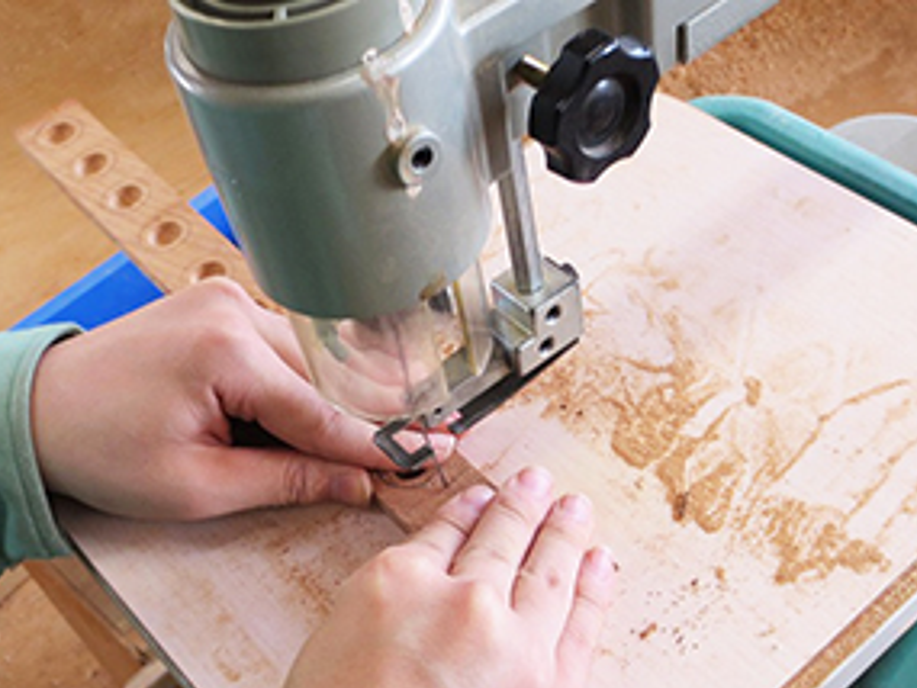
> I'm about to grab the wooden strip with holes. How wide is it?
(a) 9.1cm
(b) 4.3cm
b
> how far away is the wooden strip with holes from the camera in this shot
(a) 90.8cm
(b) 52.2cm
a
